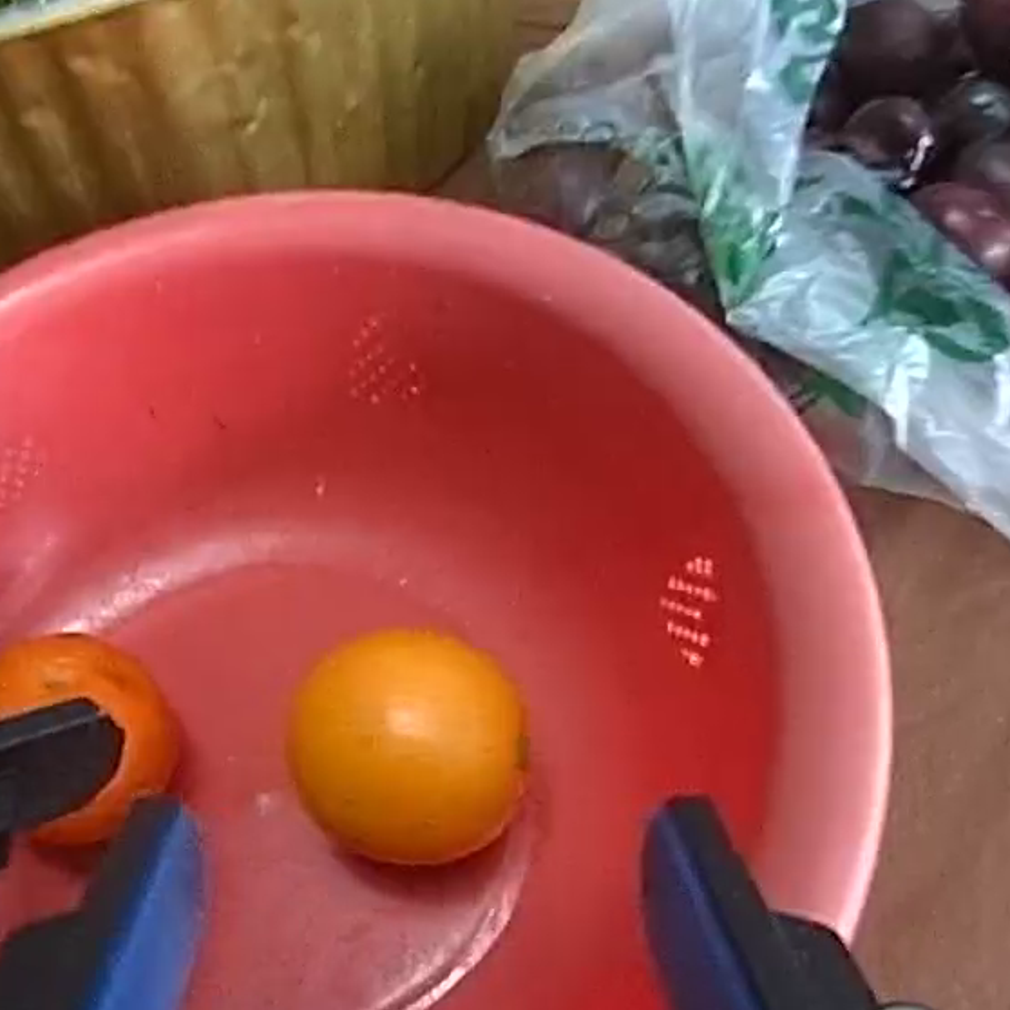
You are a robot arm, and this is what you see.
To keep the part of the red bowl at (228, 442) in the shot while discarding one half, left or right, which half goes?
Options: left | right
right
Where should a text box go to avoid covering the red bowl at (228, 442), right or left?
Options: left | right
right
